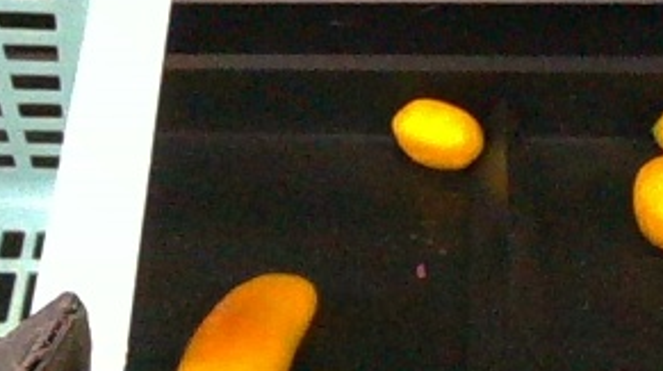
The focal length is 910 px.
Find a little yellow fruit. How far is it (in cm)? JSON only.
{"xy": [436, 130], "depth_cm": 73.8}
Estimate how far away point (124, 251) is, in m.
0.182
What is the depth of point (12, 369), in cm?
8.4
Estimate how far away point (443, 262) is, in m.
0.668
